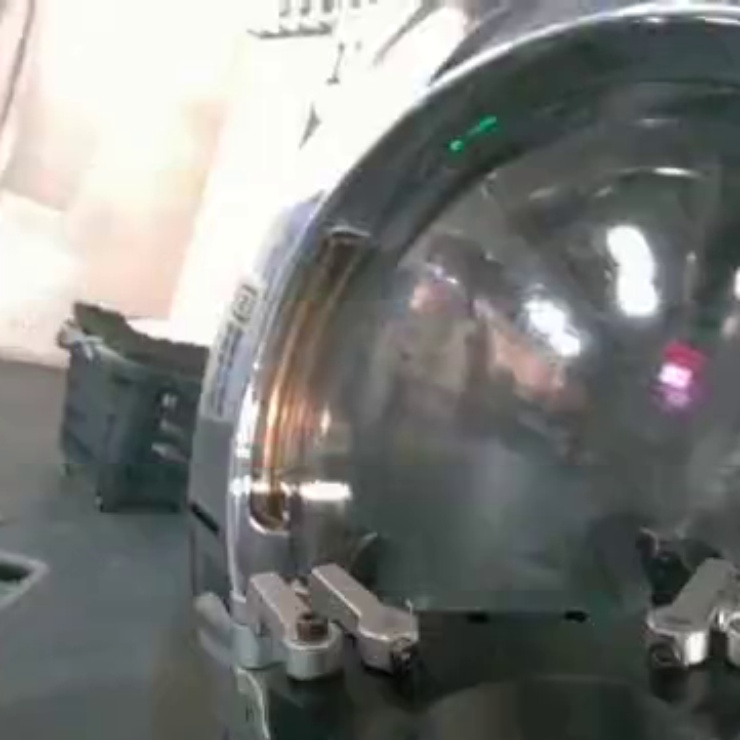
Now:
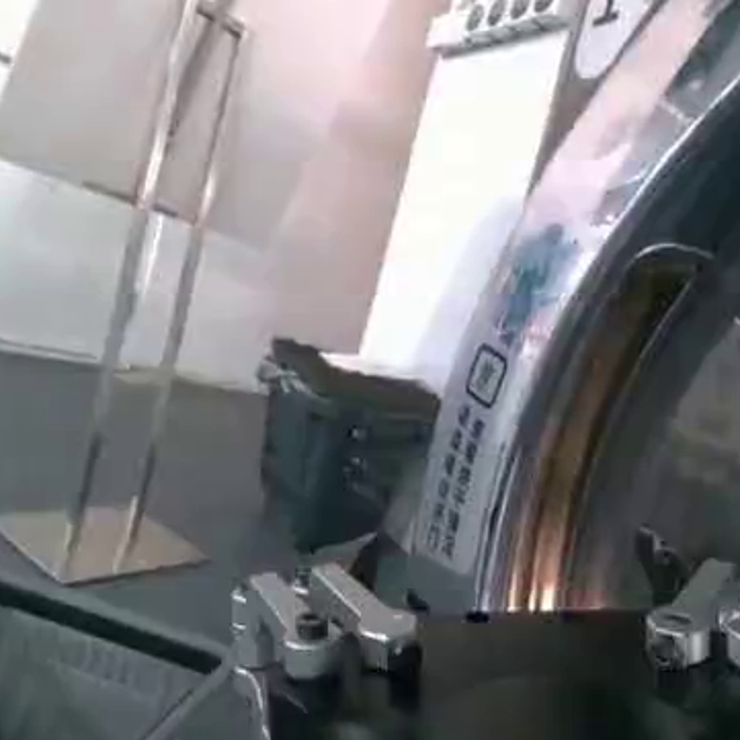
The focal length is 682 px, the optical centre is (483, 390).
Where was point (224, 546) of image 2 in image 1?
[21, 508]
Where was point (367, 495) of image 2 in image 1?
[175, 457]
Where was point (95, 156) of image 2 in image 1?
out of view
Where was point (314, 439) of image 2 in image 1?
[120, 402]
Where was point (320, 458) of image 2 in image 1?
[126, 420]
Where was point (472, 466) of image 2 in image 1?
[225, 355]
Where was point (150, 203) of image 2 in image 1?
out of view
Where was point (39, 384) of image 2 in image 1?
out of view
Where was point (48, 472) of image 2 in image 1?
out of view
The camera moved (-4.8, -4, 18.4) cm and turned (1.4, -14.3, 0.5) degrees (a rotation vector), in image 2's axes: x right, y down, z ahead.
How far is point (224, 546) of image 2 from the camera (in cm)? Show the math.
Same point in image 1: (21, 508)
Lens distortion: small
Corrected for the turn = (21, 508) rotated by (-1.4, 14.3, -0.5) degrees = (237, 513)
Shift in y = 513 - 546 = -33 px
Pixels from centre = 513 - 390 = 123 px
Depth = (focal length × move down - pixels from centre × move ahead) / shift = (682 × (-4) - 123 × 18.4) / (-33) = (-2728 - 2263.2) / (-33) = -4991.2 / (-33) = 151.2 cm
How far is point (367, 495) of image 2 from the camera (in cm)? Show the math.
Same point in image 1: (175, 457)
Lens distortion: small
Corrected for the turn = (175, 457) rotated by (-1.4, 14.3, -0.5) degrees = (363, 470)
Shift in y = 470 - 495 = -25 px
Pixels from centre = 470 - 390 = 80 px
Depth = (focal length × move down - pixels from centre × move ahead) / shift = (682 × (-4) - 80 × 18.4) / (-25) = (-2728 - 1472) / (-25) = -4200 / (-25) = 168.0 cm
